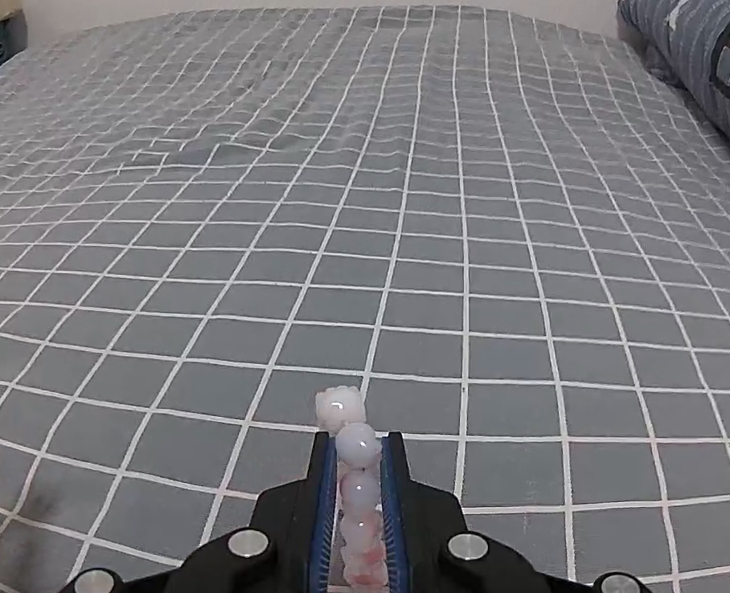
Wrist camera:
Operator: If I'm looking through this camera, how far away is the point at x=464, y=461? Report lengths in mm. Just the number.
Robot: 204
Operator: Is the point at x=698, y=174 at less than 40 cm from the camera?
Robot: no
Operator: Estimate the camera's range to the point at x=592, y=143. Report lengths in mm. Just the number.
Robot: 530
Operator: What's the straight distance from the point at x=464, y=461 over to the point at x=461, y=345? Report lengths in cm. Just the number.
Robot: 7.6
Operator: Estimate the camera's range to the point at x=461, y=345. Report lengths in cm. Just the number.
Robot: 26.4
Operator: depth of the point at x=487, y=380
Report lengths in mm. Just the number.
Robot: 243
